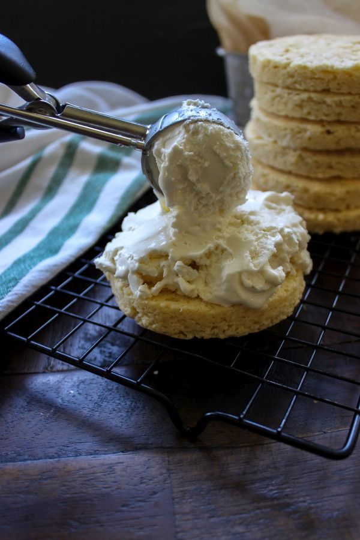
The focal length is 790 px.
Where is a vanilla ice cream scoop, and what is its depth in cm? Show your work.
Pixel: (203, 167)
Edges: (163, 132), (243, 201)
Span in pixels = √((243 − 163)² + (201 − 132)²) = 106 px
True span ≈ 5.0 cm
Depth = focal length × true span / span in pixels = 790 × 5.0 / 106 = 37.3 cm
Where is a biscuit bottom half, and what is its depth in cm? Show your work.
Pixel: (207, 313)
Edges: (124, 311), (293, 309)
Span in pixels = √((293 − 124)² + (311 − 309)²) = 169 px
True span ≈ 8.2 cm
Depth = focal length × true span / span in pixels = 790 × 8.2 / 169 = 38.3 cm
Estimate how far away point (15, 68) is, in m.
0.359
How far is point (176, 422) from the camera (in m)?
0.358
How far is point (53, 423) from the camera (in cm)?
37.3
